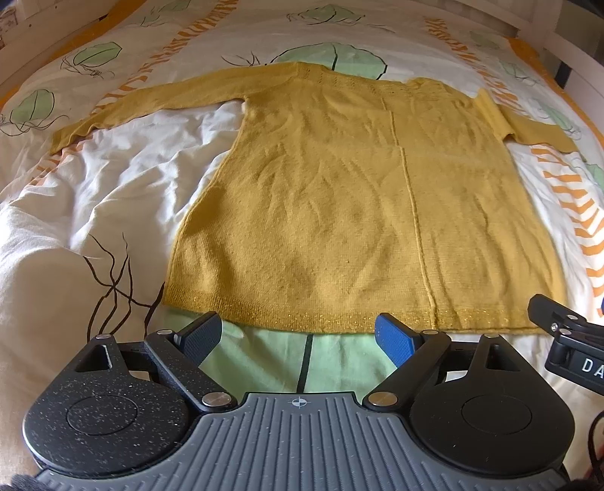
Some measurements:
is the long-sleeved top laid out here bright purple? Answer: no, it's mustard yellow
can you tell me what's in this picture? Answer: a mustard yellow long-sleeved top is spread out on a bed with leaf-patterned bedding, with black gripper parts in the foreground.
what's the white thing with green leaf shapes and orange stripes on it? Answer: it's bedding spread over a bed.
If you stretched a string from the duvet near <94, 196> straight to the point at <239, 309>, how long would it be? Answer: ~8.6 in
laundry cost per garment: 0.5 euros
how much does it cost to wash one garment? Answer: 0.5 euros
